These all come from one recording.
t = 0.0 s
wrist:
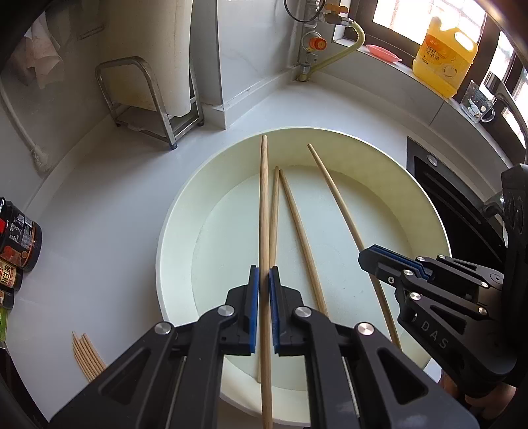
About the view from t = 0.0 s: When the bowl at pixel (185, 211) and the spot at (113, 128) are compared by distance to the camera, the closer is the bowl at pixel (185, 211).
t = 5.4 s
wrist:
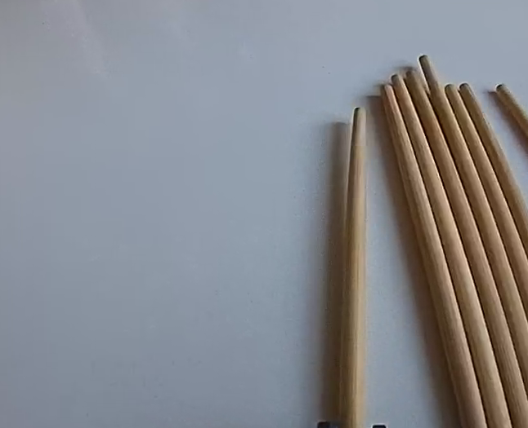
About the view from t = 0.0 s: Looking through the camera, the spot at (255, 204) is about 22.5 centimeters away.
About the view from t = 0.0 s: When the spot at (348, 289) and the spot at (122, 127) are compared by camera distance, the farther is the spot at (122, 127).
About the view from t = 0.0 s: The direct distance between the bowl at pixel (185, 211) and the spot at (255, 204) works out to 8.2 centimeters.
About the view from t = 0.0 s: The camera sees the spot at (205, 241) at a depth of 20.2 centimeters.
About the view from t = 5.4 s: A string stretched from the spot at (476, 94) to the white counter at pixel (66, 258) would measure 16.3 centimeters.
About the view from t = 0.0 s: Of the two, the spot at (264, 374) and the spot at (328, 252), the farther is the spot at (328, 252).
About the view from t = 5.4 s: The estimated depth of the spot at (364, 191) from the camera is 15.7 centimeters.
